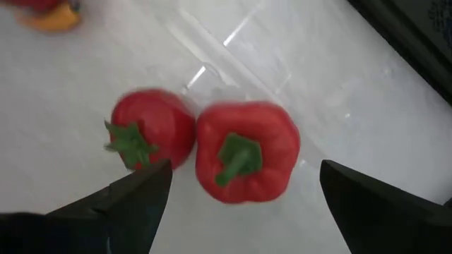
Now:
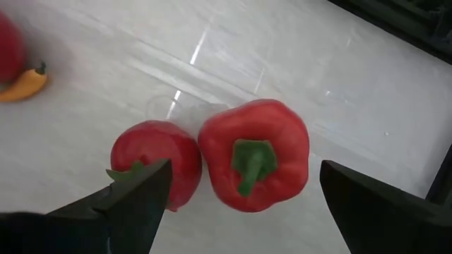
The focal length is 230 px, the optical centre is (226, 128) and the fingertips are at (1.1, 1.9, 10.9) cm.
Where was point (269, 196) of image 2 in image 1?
[244, 193]
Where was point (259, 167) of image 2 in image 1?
[242, 164]
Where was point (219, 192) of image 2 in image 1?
[199, 176]
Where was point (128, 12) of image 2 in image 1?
out of view
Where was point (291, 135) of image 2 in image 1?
[282, 144]
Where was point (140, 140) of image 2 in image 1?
[142, 104]
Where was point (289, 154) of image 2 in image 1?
[275, 161]
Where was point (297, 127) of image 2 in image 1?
[291, 138]
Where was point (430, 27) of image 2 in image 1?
out of view
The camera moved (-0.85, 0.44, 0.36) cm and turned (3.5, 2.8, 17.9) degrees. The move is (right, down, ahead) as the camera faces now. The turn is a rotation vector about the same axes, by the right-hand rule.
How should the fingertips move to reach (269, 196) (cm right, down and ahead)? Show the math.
Match in image 1: (244, 193)
Lens distortion: small
With the camera's turn undone = (244, 193) rotated by (-3.5, -2.8, -17.9) degrees = (255, 201)
Shift in x = 255 − 269 = -14 px
Pixels from centre = 255 − 226 = 29 px
Depth = (focal length × move right − pixels from centre × move ahead) / shift = (230 × (-0.85) − 29 × 0.36) / (-14) = (-195.5 − 10.44) / (-14) = -205.94 / (-14) = 14.7 cm
Right of the camera = (x − centre x) × depth / focal length = (269 − 226) × 14.7 / 230 = 2.7 cm
Down from the camera = (y − centre y) × depth / focal length = (196 − 128) × 14.7 / 230 = 4.3 cm
From the fingertips = (right, down, depth) − fingertips = (2.7, 4.3, 14.7) − (1.1, 1.9, 10.9) = (1.6, 2.4, 3.8) cm
Between the fingers? no
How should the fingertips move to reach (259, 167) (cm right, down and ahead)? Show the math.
Match in image 1: (242, 164)
Lens distortion: small
With the camera's turn undone = (242, 164) rotated by (-3.5, -2.8, -17.9) degrees = (244, 173)
Shift in x = 244 − 259 = -15 px
Pixels from centre = 244 − 226 = 18 px
Depth = (focal length × move right − pixels from centre × move ahead) / shift = (230 × (-0.85) − 18 × 0.36) / (-15) = (-195.5 − 6.48) / (-15) = -201.98 / (-15) = 13.5 cm
Right of the camera = (x − centre x) × depth / focal length = (259 − 226) × 13.5 / 230 = 1.9 cm
Down from the camera = (y − centre y) × depth / focal length = (167 − 128) × 13.5 / 230 = 2.3 cm
From the fingertips = (right, down, depth) − fingertips = (1.9, 2.3, 13.5) − (1.1, 1.9, 10.9) = (0.8, 0.4, 2.6) cm
Between the fingers? no
